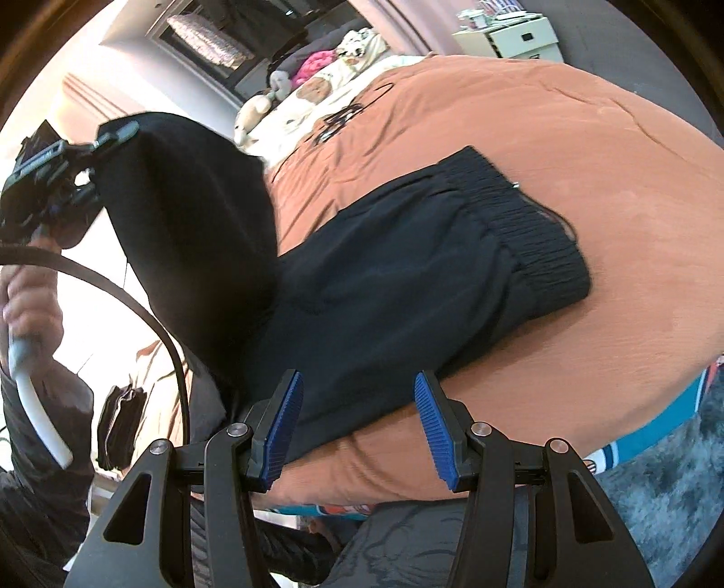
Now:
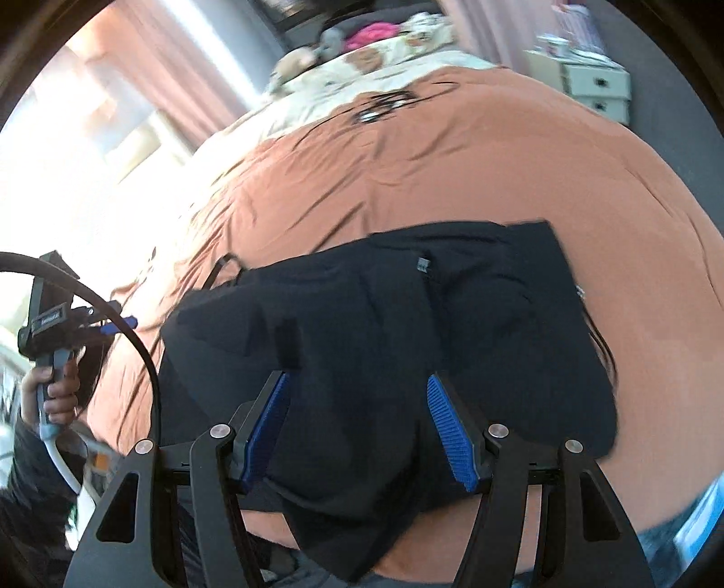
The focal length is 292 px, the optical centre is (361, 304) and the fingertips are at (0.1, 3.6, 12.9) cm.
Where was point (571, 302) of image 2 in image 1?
[512, 197]
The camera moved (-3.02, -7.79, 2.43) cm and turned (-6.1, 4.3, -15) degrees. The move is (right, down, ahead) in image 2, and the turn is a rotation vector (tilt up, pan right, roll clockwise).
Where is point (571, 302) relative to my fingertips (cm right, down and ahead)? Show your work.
Match in image 1: (512, 197)
Lens distortion: too large to triangulate
Estimated depth ≈ 18.7 cm
Right of the camera ≈ 16.6 cm
Down from the camera ≈ -0.1 cm
From the fingertips = (right, down, depth) − fingertips = (16.6, -0.1, 18.7) − (0.1, 3.6, 12.9) = (16.5, -3.7, 5.8) cm
Between the fingers? no
